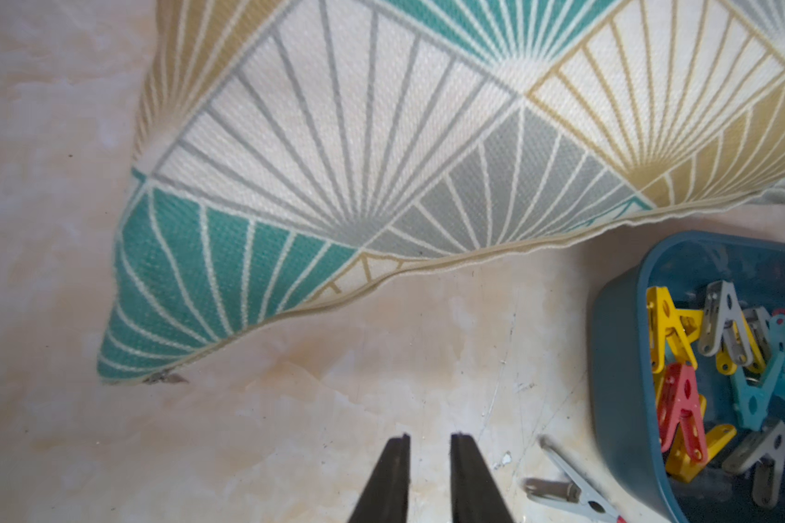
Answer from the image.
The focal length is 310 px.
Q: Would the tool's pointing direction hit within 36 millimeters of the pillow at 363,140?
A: No
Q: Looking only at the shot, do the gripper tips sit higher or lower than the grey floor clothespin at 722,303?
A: Lower
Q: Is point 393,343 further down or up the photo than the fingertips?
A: Up
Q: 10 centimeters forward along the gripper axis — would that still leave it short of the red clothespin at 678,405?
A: No
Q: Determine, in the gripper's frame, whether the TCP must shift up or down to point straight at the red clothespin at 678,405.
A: Down
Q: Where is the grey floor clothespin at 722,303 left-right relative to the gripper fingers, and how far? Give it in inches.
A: 8 inches to the right
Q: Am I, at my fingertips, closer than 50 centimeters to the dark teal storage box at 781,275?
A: Yes
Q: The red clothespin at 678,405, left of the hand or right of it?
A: Right
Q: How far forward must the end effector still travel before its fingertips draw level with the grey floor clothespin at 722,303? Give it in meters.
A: 0.13 meters
